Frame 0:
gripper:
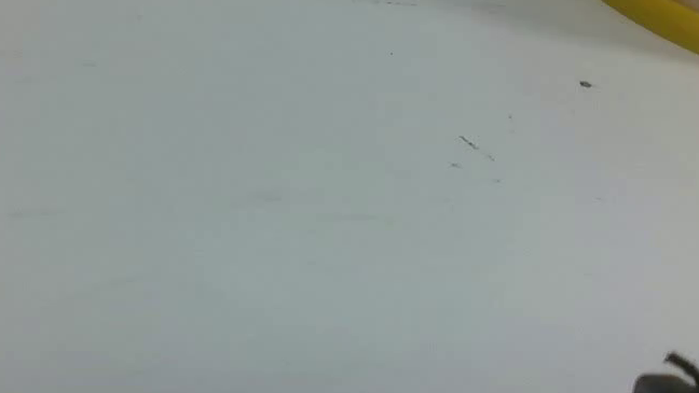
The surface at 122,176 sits 0.284 m from the camera.
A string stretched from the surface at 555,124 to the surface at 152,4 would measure 0.149 m.
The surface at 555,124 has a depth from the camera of 0.339 m.
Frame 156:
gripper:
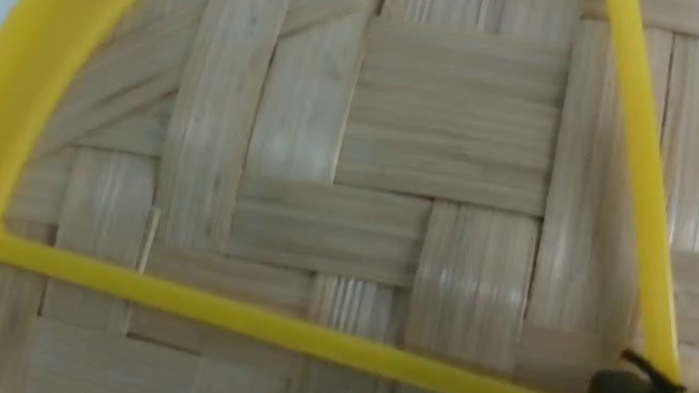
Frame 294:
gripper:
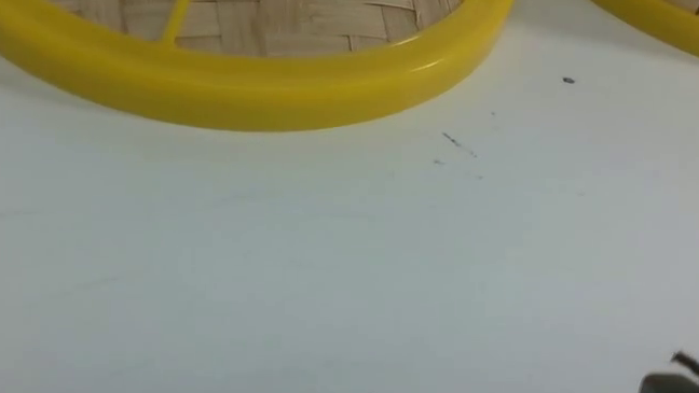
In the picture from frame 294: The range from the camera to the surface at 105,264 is 0.259 m.
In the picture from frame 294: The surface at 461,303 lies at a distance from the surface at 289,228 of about 0.053 m.
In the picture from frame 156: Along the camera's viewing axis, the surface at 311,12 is 0.136 m out.
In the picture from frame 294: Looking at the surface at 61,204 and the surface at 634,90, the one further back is the surface at 634,90.
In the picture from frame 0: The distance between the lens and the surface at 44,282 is 0.252 m.
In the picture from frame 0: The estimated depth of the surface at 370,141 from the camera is 0.315 m.
